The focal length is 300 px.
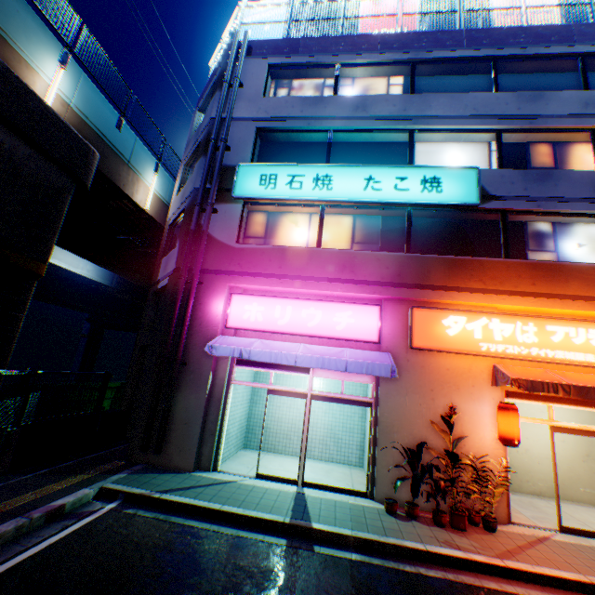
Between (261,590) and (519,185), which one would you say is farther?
(519,185)

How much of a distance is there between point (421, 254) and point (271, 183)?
5.39 metres

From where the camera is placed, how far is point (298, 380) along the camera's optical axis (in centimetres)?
1159

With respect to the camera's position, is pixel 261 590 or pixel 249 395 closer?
pixel 261 590

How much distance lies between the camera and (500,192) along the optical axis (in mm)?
9047

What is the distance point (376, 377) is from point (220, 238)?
21.5ft

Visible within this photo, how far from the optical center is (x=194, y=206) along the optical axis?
10.3 meters

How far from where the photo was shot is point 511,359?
796cm

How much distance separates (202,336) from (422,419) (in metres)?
6.66

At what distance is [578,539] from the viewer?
680 cm

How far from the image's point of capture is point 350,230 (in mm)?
10016

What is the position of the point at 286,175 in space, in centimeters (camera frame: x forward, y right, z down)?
(1005, -36, -413)

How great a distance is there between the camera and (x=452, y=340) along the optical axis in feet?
26.9

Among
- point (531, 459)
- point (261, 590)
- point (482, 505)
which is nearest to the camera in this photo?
point (261, 590)

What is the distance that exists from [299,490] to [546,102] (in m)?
14.0

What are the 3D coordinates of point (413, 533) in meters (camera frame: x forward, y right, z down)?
(6.17, 2.40, 4.89)

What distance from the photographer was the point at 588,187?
8.76 meters

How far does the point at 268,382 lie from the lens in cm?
1172

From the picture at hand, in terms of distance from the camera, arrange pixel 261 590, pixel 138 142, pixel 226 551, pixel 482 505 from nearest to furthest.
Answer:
pixel 261 590, pixel 226 551, pixel 482 505, pixel 138 142

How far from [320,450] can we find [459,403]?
17.4ft

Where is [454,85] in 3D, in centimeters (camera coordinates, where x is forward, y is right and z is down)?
(1106, 583, -790)

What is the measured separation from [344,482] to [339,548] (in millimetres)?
3171

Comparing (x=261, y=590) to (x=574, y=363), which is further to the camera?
(x=574, y=363)
